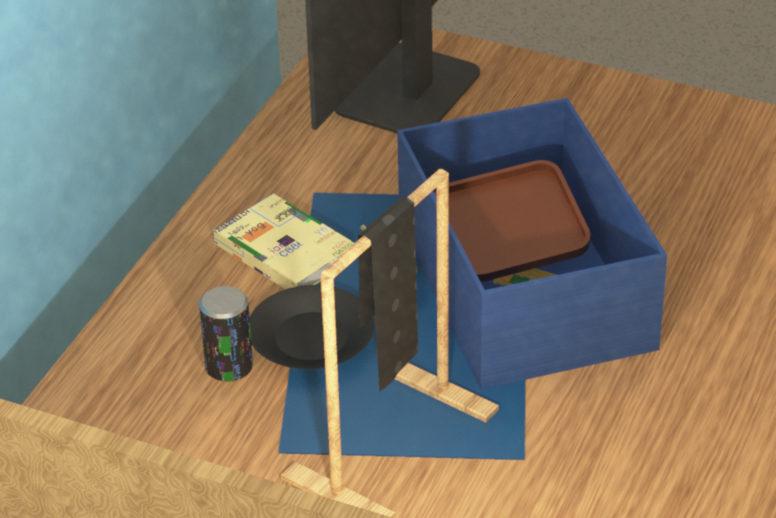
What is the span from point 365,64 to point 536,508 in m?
0.841

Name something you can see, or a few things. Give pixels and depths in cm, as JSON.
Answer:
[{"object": "plate", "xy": [300, 327], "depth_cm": 300.2}, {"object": "can", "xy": [226, 333], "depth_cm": 286.7}]

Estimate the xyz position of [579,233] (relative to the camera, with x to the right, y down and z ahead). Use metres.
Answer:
(0.271, -0.036, 3.028)

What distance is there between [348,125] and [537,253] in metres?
0.505

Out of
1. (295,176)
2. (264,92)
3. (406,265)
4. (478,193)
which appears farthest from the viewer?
(264,92)

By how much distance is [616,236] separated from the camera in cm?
302.3

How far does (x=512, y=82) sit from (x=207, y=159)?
1.755ft

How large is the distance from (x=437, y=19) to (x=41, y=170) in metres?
2.241

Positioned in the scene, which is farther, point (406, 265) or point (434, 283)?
point (434, 283)

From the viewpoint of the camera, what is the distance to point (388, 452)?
2.813 meters

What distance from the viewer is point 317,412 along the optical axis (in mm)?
2875

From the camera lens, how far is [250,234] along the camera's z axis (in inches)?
123.26

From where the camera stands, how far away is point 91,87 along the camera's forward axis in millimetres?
3154

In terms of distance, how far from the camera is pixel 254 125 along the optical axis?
11.115 feet

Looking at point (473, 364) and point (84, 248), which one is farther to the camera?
point (84, 248)

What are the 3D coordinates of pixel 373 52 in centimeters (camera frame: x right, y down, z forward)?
(-2.2, -31.6, 327.8)

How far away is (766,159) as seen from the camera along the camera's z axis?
329.4 cm

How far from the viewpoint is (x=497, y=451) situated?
281.2 cm
